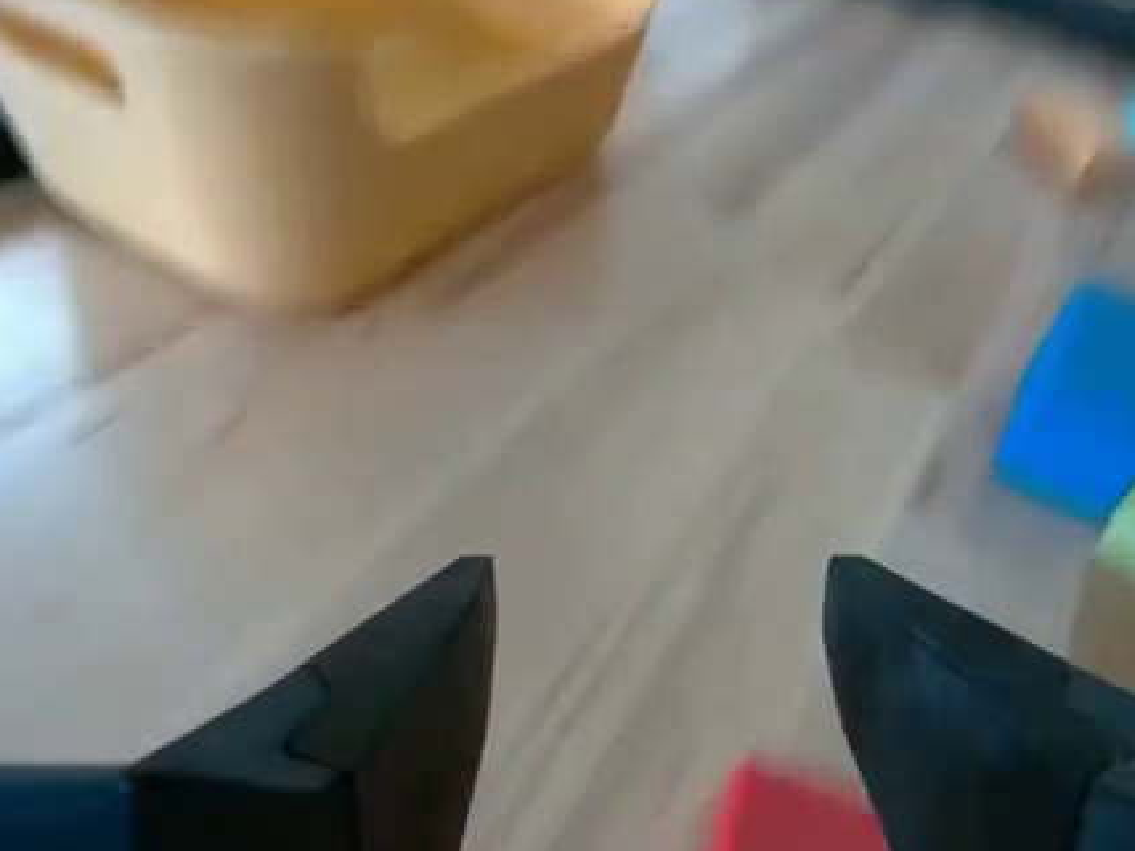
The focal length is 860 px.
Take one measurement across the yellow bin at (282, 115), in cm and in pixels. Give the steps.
Physical size ≈ 18.1 cm
Edge pixels: (17, 136), (603, 136)
Size in pixels = 603 − 17 = 586 px
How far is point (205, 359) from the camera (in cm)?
22.0
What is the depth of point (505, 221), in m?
0.286
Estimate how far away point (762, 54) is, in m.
0.436
